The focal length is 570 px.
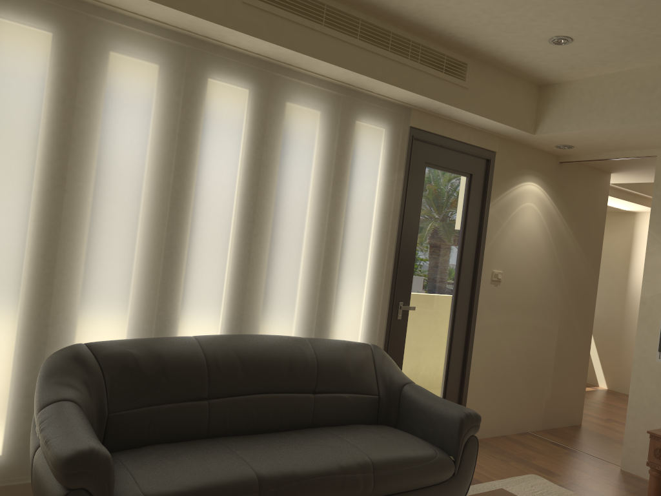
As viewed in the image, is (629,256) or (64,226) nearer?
(64,226)

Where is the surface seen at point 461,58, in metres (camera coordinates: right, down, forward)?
(0.94, -1.36, 4.11)

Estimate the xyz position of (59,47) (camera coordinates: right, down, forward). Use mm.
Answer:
(-1364, -1007, 2877)

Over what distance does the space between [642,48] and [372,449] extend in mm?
3016

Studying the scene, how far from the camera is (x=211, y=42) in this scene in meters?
3.33

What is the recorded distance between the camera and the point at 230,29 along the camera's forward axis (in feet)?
10.2

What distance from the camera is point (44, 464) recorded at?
232 cm

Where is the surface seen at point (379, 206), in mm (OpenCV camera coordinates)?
(357, -301, 4138)

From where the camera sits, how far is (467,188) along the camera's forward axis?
15.5 ft

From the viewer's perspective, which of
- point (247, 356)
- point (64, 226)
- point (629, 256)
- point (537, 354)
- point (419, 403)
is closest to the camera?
point (64, 226)

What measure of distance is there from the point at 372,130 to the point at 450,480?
2.33m

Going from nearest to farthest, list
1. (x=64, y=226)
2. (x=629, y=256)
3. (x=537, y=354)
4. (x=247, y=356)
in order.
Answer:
(x=64, y=226) < (x=247, y=356) < (x=537, y=354) < (x=629, y=256)

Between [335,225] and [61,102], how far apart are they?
183 cm

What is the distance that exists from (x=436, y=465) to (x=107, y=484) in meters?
1.76

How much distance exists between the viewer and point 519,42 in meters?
3.82

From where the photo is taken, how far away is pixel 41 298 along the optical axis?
2907 millimetres

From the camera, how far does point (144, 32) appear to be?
3.11 meters

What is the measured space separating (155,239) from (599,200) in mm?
4552

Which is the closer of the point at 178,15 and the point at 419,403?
the point at 178,15

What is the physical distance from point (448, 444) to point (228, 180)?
6.62ft

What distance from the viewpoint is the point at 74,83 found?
2.93 metres

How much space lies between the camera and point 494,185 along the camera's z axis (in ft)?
16.0

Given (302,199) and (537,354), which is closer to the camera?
(302,199)
